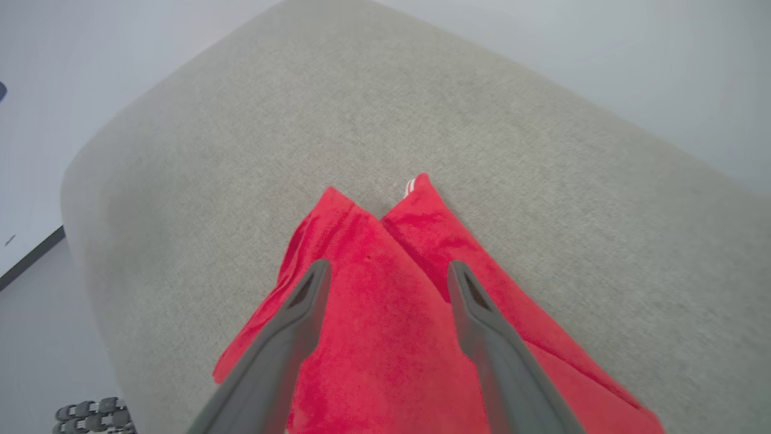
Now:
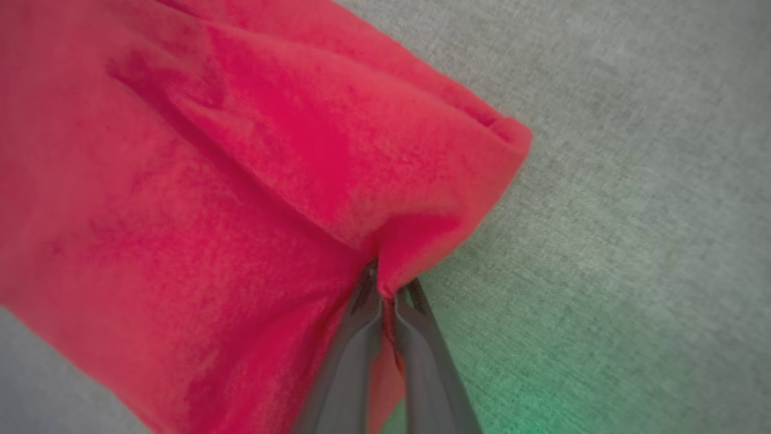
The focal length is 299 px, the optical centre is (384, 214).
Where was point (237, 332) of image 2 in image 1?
out of view
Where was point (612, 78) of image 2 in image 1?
[698, 395]
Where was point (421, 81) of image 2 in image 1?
[592, 373]
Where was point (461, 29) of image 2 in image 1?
[613, 342]
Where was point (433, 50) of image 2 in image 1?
[596, 352]
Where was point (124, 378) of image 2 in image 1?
out of view
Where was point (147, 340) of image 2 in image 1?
out of view
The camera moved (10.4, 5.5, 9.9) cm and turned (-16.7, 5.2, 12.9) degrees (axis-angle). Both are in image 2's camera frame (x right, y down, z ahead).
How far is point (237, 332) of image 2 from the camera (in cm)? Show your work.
Match in image 1: out of view, so can't triangulate
Estimated depth ~ 10.3 cm
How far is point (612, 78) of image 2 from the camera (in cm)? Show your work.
Match in image 1: (698, 395)
Lens distortion: too large to triangulate
Estimated depth ~ 9.4 cm
